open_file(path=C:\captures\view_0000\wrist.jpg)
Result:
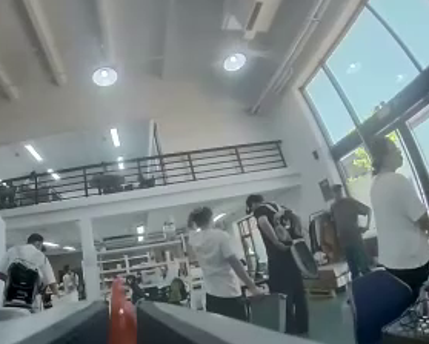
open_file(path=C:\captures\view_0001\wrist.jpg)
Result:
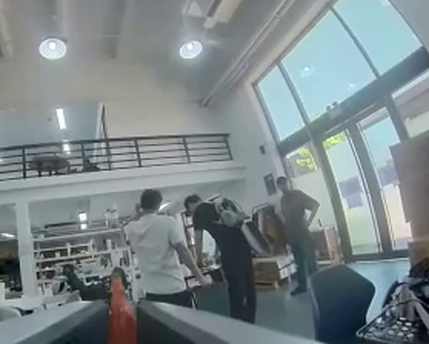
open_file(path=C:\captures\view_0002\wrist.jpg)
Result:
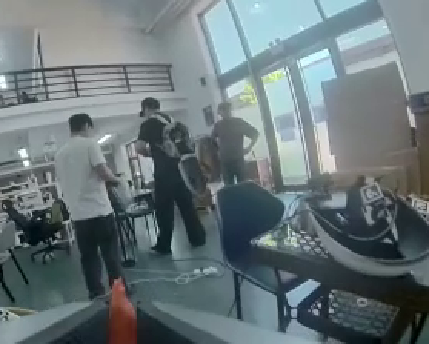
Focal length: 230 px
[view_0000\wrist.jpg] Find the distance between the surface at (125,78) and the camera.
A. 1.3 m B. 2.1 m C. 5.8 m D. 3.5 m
C.
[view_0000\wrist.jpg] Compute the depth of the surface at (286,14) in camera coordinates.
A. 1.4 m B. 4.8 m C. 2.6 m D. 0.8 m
B.
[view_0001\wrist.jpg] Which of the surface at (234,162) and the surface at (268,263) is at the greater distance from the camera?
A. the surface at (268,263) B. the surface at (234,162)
B.
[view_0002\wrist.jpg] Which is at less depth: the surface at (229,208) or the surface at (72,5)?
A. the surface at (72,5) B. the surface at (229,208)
B.
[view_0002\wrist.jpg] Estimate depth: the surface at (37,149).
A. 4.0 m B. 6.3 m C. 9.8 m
A.
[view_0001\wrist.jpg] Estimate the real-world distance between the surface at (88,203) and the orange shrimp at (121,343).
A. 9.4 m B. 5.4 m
B.
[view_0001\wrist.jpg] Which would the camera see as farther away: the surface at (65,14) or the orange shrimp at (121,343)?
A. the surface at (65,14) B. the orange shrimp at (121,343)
A.
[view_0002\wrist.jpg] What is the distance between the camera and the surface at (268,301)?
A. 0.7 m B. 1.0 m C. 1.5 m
C.
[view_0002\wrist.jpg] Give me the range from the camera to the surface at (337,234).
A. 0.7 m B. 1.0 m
A.
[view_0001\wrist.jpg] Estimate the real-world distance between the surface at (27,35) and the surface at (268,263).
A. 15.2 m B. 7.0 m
B.
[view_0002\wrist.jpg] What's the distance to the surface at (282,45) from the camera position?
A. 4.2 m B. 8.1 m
A.
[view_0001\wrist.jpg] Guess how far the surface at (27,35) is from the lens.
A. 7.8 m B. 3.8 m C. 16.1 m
B.
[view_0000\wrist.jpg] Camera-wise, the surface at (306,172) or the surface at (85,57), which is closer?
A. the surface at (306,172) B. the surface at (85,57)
B.
